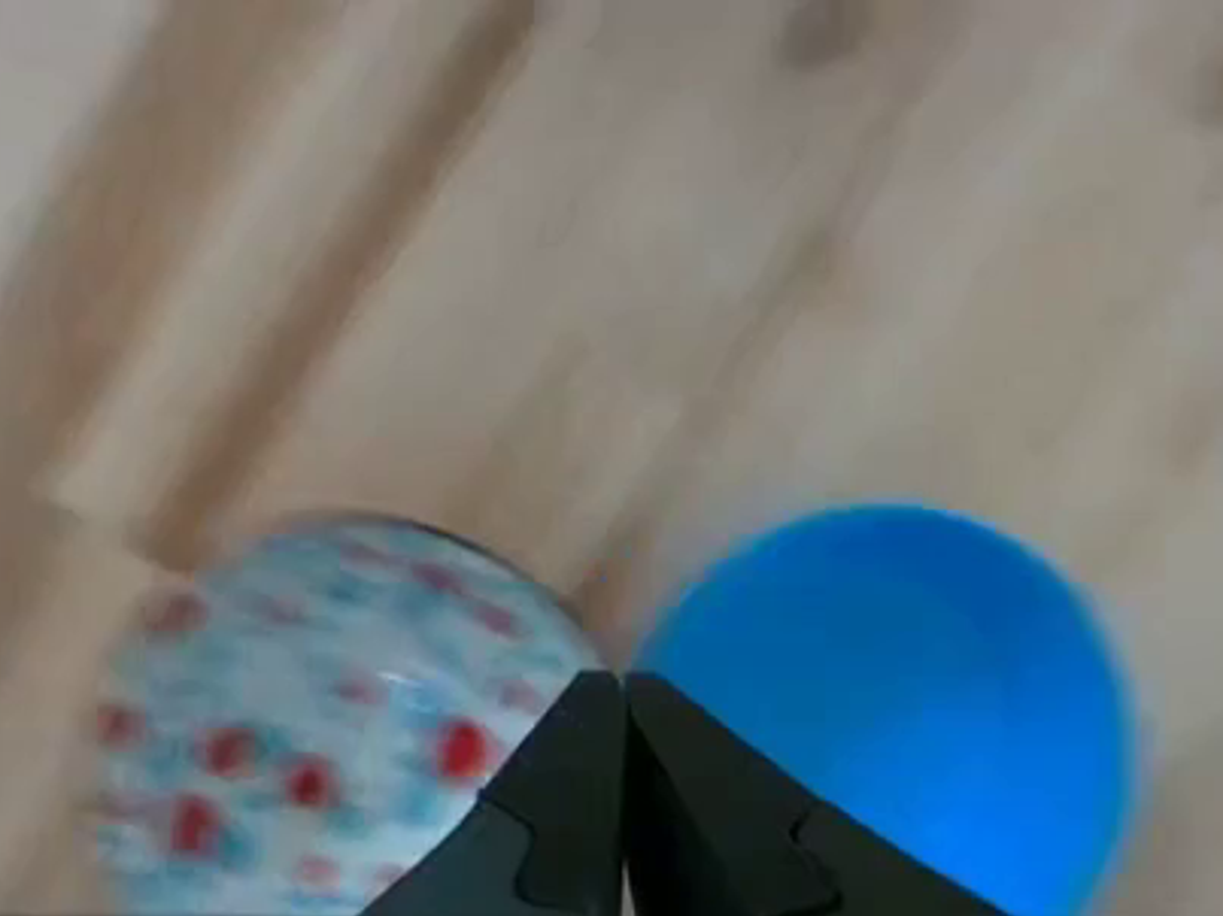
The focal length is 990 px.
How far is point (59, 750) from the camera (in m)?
0.276
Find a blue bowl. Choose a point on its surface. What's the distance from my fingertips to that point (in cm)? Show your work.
Where the fingertips would meet: pixel (633, 726), depth ≈ 11.0 cm
Blue bowl: pixel (887, 647), depth ≈ 26.4 cm
Forward = object depth - fingertip depth = 26.4 - 11.0 = 15.4 cm
Right of the fingertips ≈ 8.3 cm
Down from the fingertips ≈ 0.6 cm
Straight-line distance = sqrt(forward^2 + right^2 + down^2) = sqrt(15.4^2 + 8.3^2 + 0.6^2) = 17.5 cm
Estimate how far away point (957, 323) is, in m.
0.293
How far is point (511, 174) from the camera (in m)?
0.278
